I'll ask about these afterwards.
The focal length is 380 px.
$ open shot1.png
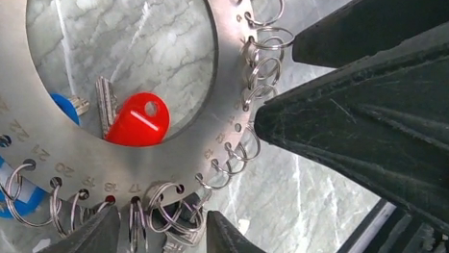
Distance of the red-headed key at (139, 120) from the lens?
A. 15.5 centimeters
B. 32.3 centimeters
A.

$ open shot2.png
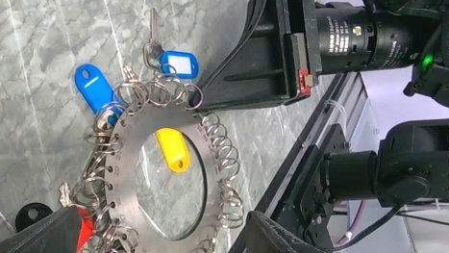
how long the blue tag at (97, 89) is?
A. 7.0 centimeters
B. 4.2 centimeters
B.

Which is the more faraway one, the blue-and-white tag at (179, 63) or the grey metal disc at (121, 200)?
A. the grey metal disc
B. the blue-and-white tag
B.

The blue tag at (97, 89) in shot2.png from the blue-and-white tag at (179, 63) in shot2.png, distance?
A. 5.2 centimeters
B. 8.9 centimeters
B.

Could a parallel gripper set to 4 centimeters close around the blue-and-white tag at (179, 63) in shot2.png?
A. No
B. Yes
B.

